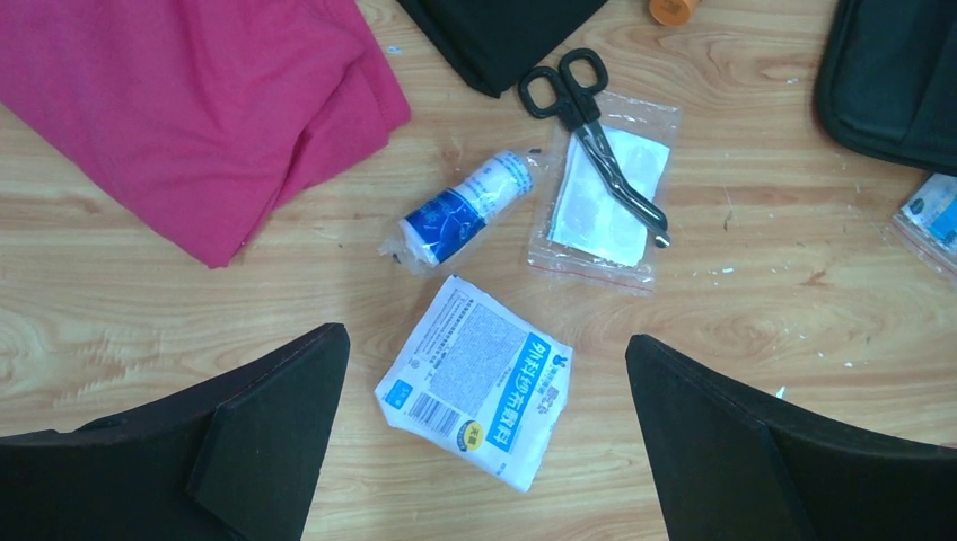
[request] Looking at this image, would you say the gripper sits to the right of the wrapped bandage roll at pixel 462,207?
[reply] Yes
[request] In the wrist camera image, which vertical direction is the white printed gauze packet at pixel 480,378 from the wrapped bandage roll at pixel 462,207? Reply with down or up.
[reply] Down
